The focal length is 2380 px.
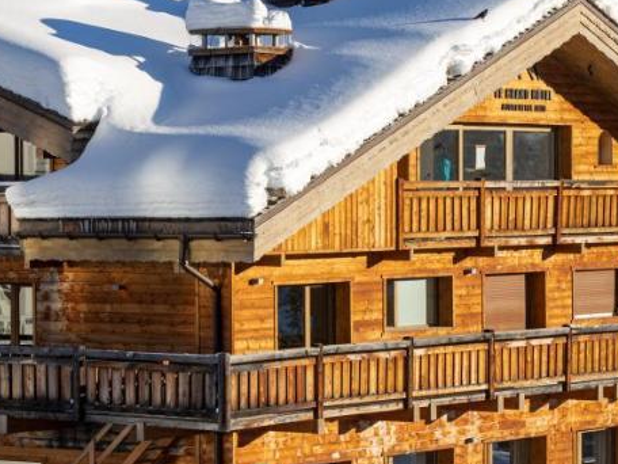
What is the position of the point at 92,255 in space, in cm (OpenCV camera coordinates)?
(-312, 34, 3456)

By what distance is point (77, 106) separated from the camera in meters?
35.2

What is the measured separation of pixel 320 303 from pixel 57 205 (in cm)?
473

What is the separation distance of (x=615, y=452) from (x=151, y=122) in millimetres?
11443

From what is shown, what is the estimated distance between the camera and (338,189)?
3450 centimetres

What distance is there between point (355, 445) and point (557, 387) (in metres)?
4.03

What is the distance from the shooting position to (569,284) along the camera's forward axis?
134 ft

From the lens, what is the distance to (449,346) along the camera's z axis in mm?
36682

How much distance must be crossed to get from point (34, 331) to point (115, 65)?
14.0 ft

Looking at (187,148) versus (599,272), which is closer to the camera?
(187,148)

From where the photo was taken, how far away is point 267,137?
33.9 metres

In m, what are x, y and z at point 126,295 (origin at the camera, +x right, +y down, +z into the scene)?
(-2.70, 0.94, 35.54)

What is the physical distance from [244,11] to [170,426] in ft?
23.2

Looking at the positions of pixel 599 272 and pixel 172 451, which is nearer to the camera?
pixel 172 451

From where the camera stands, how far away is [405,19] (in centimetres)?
3817

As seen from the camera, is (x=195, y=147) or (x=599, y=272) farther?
(x=599, y=272)

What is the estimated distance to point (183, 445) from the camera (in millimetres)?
34767

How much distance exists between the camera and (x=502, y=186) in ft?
125

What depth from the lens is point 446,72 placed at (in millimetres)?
36290

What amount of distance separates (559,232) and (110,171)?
28.3 ft

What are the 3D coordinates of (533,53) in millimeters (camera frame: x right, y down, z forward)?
(3589, -2855, 37963)
